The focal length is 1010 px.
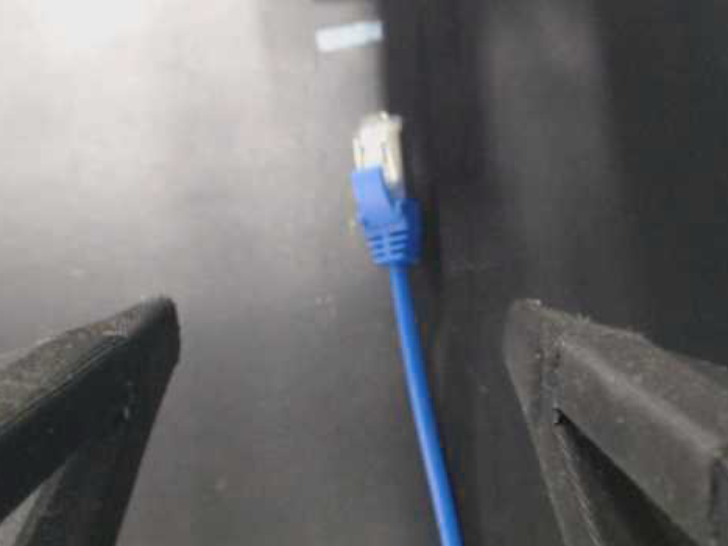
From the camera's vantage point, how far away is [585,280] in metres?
0.233

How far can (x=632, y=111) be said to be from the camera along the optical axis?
24.3cm

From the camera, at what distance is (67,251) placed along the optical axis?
255 millimetres

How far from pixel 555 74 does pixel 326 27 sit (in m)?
0.060

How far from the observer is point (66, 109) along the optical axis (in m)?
0.268

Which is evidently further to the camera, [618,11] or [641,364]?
[618,11]

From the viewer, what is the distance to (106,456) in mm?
138

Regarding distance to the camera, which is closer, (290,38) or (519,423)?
(519,423)

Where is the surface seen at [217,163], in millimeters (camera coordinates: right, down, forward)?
(-37, -28, 256)

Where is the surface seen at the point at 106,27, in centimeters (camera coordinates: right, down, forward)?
(-7.0, -6.7, 27.4)

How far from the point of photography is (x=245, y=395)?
0.236m

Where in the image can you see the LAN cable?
(406, 353)

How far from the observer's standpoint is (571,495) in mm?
140

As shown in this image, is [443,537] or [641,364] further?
[443,537]

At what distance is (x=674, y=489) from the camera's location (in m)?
0.103

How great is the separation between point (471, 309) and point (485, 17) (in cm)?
7.6

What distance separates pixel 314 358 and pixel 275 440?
0.069 ft

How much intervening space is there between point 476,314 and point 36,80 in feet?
0.444
